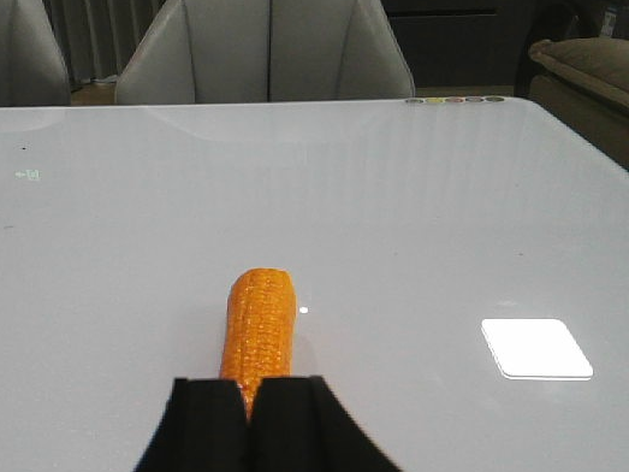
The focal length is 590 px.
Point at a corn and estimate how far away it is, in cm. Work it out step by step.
Location: (260, 318)
Opposite edges: (225, 338), (292, 346)
Apparent size = √((292 − 225)² + (346 − 338)²) = 67 px
Real size ≈ 3.9 cm
Distance = focal length × real size / apparent size = 590 × 3.9 / 67 = 34.3 cm
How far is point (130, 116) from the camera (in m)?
0.837
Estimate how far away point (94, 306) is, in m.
0.434
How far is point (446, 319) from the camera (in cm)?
40.8
